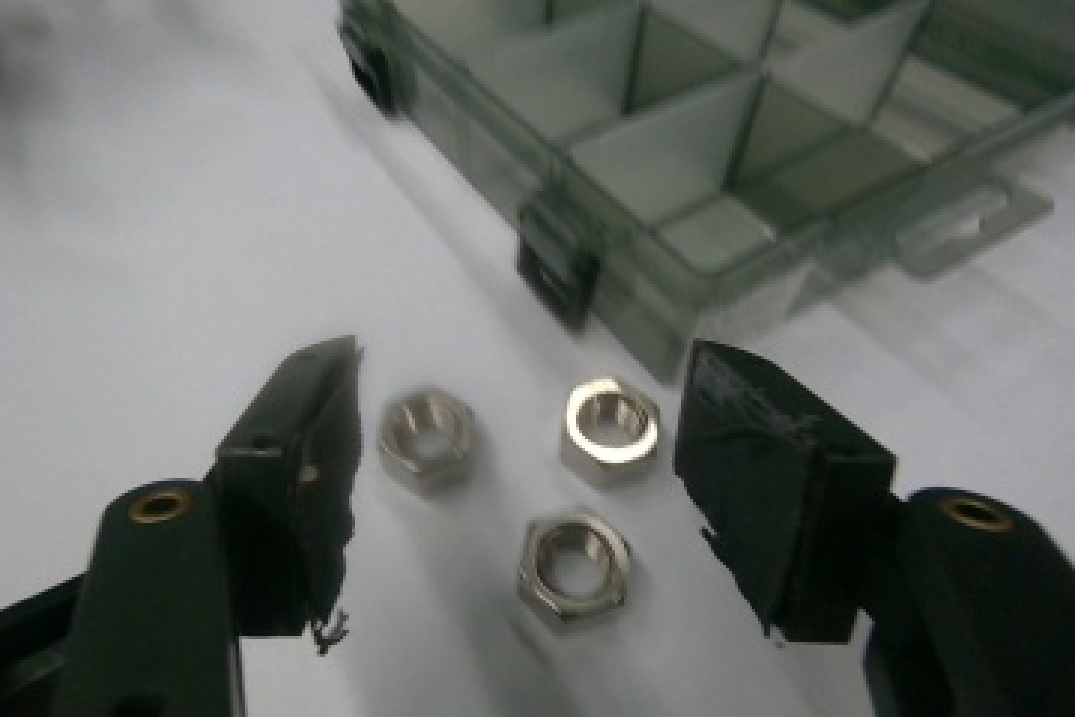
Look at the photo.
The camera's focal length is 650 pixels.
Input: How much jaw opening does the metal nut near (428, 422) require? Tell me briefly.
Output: The metal nut near (428, 422) has a width of 0.8 inches.
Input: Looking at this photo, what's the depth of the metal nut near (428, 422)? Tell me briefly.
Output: The camera is separated from the metal nut near (428, 422) by 6.0 inches.
